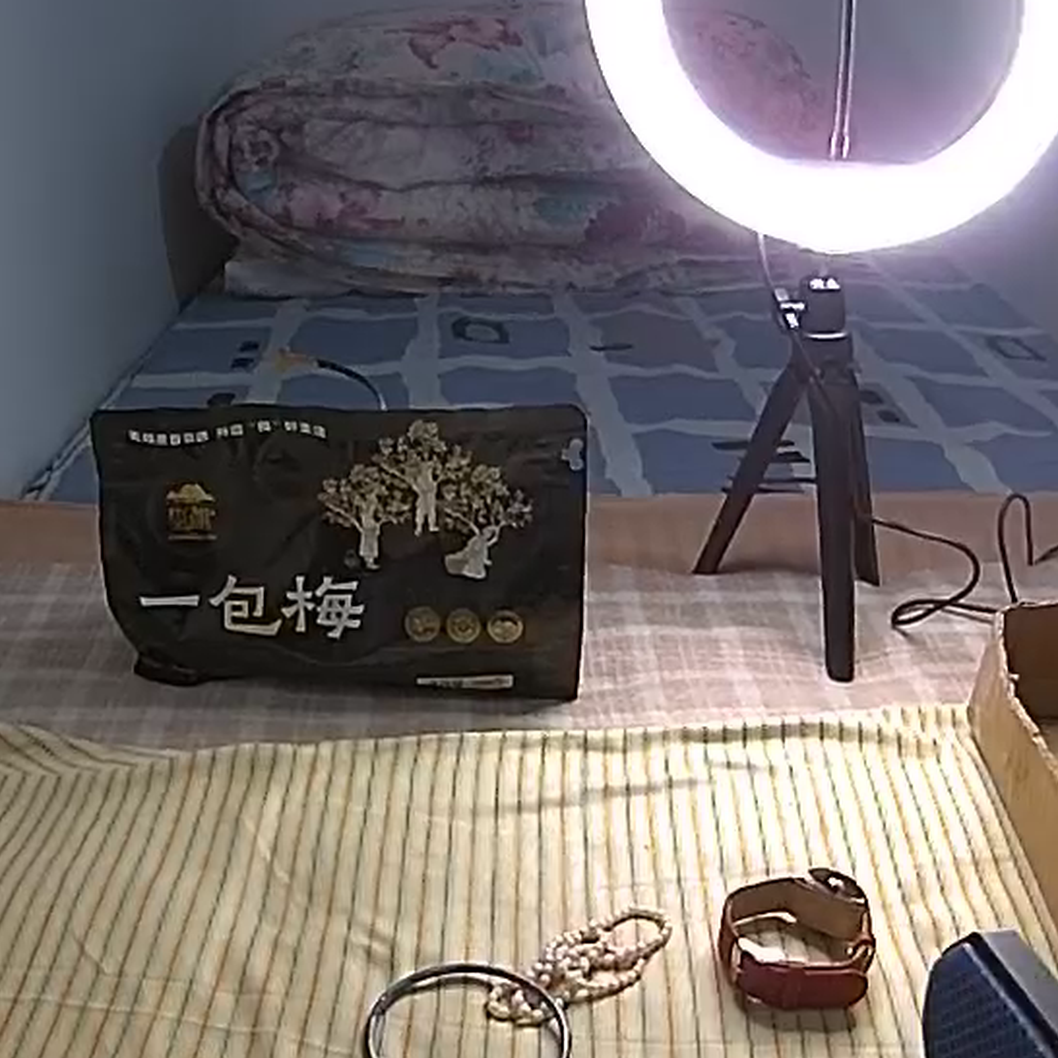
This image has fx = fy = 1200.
Query: Would the right arm have the shorter reach to the brown watch, if arms stood at the photo's left and right edges?
Result: Yes.
Query: If you faced the camera, which of your ears, right or left, would be farther from the brown watch?
Result: Right.
